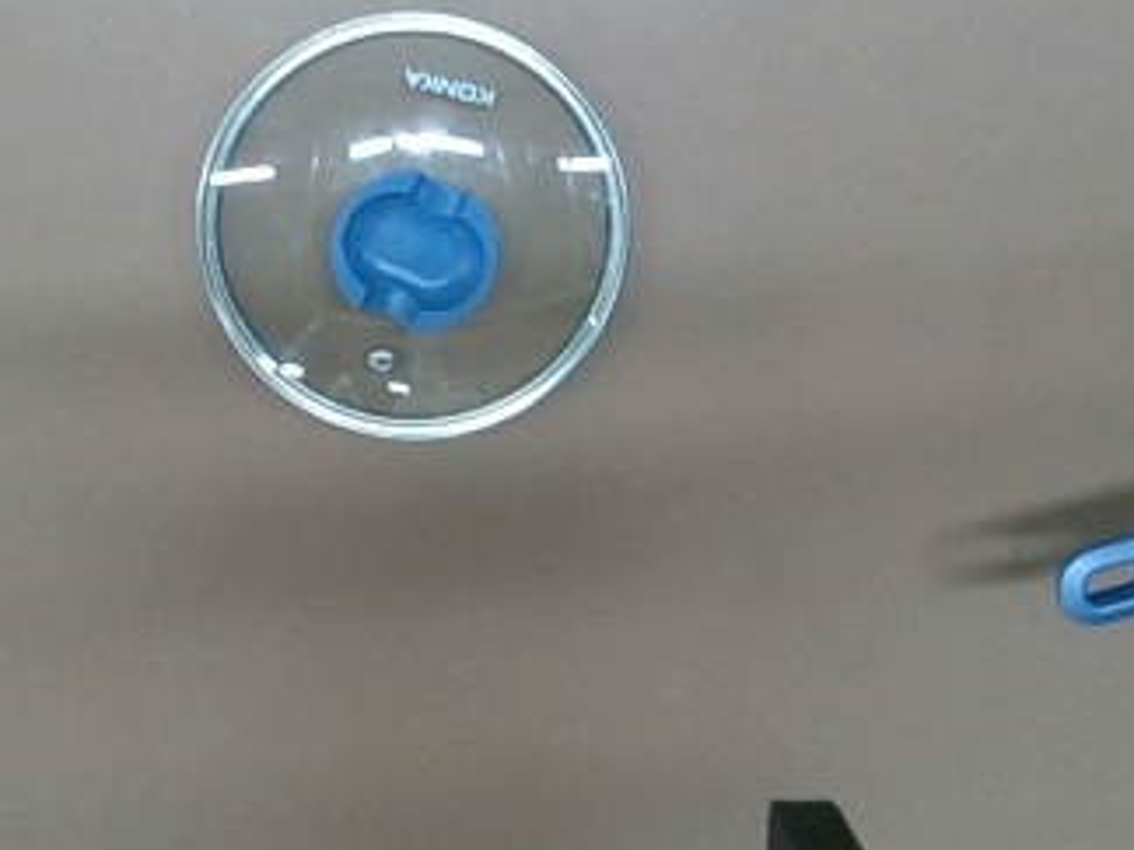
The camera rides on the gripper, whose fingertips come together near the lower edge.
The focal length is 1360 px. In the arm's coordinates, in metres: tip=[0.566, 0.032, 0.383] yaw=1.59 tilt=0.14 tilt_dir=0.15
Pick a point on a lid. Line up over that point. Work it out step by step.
Lid: pixel (414, 190)
Going straight down, the gripper lands at: (412, 271)
Gap right in the picture ≈ 0.002 m
Gap up in the picture ≈ 0.029 m
Picture right, in the arm's axes = (cos(yaw), sin(yaw)) = (cos(1.59), sin(1.59)) = (-0.019, 1.000)
Picture up, in the arm's axes = (-sin(yaw), cos(yaw)) = (-1.000, -0.019)
Move = gap right × picture right + gap up × picture up = 0.002 × (-0.019, 1.000) + 0.029 × (-1.000, -0.019) = (-0.029, 0.001) m
New position = tip + move = (0.566, 0.032) + (-0.029, 0.001) = (0.537, 0.033) m
Length of the move = √((-0.029)² + 0.001²) = 0.029 m
Lined up before the move (within 0.02 m)? 0.029 ≥ 0.02, so no
